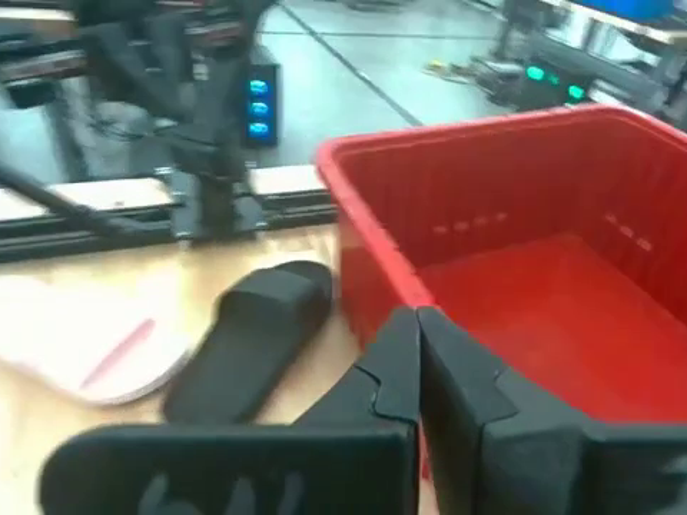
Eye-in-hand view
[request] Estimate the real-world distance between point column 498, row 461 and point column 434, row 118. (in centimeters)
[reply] ~349.0 cm
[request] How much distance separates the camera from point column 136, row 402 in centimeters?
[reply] ~47.2 cm
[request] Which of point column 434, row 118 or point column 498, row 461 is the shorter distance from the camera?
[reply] point column 498, row 461
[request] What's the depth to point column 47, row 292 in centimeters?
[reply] ~54.8 cm
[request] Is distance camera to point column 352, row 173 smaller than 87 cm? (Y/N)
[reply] Y
